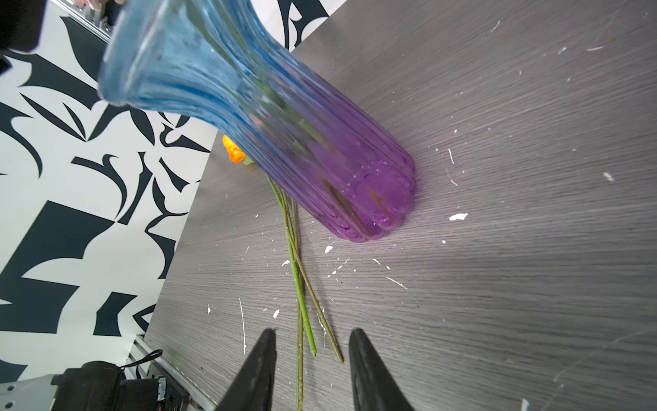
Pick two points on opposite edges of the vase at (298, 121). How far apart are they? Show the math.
Physical size ~ 20.5 cm
Endpoints: (120, 17), (415, 189)
Size in pixels = sqrt((415 - 120)**2 + (189 - 17)**2) = 341 px
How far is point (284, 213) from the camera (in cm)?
35.2
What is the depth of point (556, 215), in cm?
14.9
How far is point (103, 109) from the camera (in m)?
0.657
